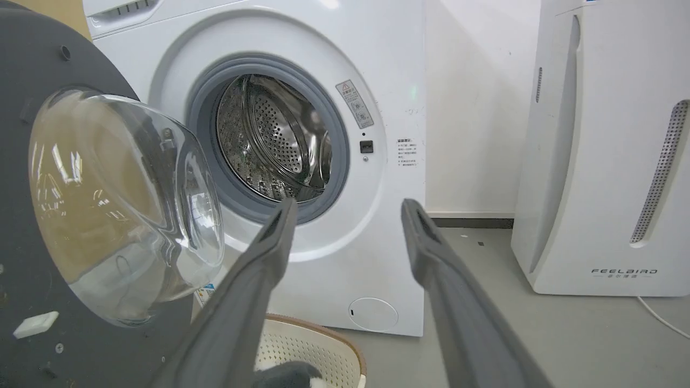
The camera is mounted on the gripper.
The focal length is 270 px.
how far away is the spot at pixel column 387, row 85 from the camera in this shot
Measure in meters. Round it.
Approximately 0.39 m

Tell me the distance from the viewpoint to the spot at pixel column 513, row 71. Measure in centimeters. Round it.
Approximately 77 cm

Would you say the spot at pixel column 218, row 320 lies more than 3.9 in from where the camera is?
Nope

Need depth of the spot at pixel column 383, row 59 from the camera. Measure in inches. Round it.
Approximately 15 in

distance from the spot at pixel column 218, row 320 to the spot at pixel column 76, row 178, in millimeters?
Approximately 270 mm

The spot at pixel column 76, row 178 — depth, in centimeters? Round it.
Approximately 23 cm

